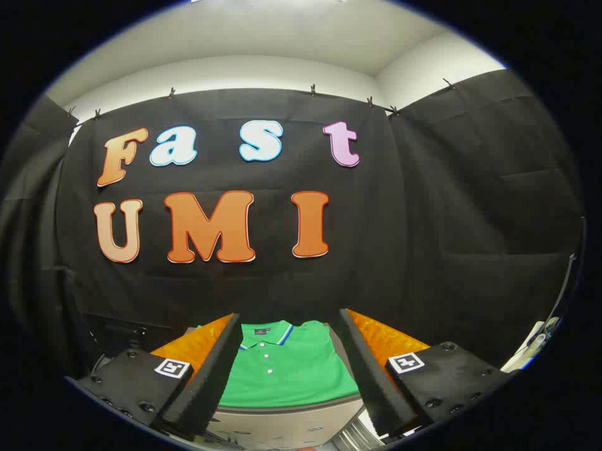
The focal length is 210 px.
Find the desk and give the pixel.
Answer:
(283,426)

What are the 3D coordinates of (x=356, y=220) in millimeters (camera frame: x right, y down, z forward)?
(265, -27, 956)

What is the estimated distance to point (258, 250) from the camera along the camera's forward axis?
836 millimetres

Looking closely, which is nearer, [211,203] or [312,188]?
[211,203]

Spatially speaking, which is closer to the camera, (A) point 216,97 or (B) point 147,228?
(B) point 147,228

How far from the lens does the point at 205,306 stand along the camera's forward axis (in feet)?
2.51

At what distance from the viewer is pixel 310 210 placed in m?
0.91

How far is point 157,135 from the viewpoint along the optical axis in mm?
772

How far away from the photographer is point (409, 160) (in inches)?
38.60

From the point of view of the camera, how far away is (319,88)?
3.711 ft

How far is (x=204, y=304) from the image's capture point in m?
0.76

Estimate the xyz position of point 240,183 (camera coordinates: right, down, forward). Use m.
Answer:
(-0.257, -0.211, 0.841)

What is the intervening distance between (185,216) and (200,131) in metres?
0.50

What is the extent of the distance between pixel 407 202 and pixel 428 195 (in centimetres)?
13.0

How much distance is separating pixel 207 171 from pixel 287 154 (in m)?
0.38

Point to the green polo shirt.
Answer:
[287,369]

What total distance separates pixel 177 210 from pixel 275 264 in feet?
1.65

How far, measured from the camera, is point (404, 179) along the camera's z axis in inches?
39.97

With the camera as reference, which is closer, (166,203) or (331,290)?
(166,203)
